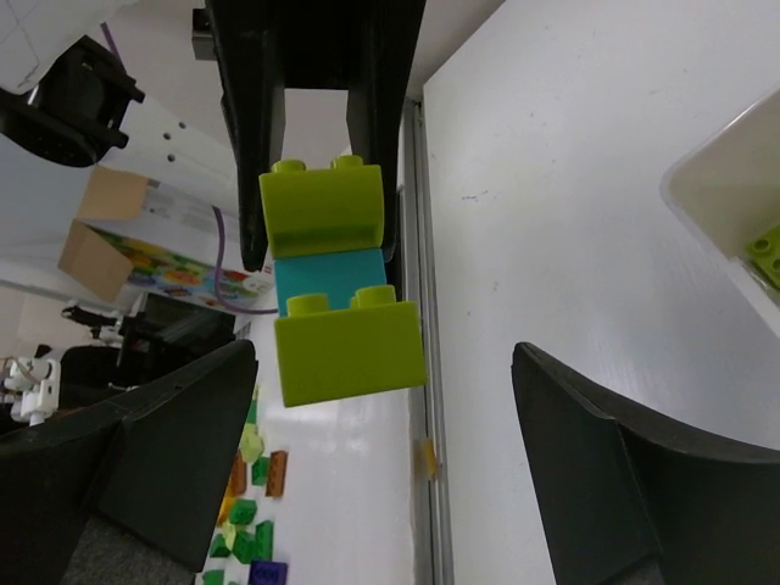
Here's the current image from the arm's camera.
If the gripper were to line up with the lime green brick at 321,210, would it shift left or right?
Relative to the gripper, the lime green brick at 321,210 is on the left.
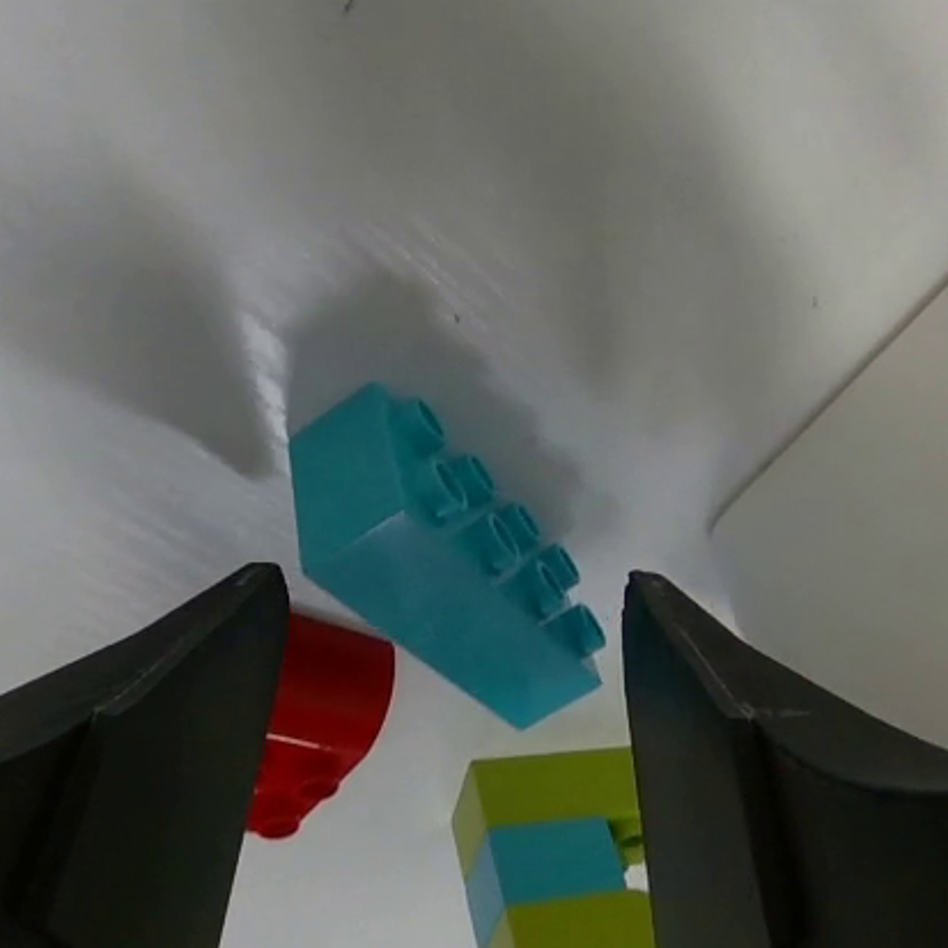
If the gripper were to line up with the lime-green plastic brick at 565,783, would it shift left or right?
Relative to the gripper, the lime-green plastic brick at 565,783 is on the right.
